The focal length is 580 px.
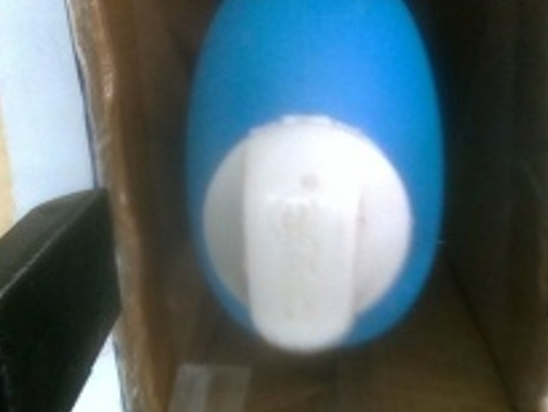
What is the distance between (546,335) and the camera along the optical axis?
115 millimetres

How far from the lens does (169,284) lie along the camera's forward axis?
15.1 cm

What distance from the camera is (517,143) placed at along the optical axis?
13.7 cm

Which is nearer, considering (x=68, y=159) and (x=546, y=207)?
(x=546, y=207)

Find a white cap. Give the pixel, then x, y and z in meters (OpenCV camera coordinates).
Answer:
(308, 236), at (0.006, 0.005, 0.097)

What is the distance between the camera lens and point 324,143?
96 mm

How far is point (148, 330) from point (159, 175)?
3.9 cm

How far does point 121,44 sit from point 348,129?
61 mm

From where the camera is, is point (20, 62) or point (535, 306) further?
point (20, 62)

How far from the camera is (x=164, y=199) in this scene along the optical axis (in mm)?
151

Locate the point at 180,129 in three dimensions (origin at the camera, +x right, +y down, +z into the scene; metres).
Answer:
(-0.027, -0.022, 0.169)

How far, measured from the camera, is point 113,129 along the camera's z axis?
0.407 feet

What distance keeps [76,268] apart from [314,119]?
0.149 feet

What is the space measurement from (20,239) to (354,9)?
0.076 metres

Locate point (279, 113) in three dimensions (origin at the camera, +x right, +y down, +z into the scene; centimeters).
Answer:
(0.1, -1.6, 10.2)

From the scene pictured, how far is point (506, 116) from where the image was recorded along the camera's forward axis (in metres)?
0.142

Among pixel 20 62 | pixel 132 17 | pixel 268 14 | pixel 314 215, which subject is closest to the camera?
pixel 314 215

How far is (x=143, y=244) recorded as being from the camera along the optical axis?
5.32 inches
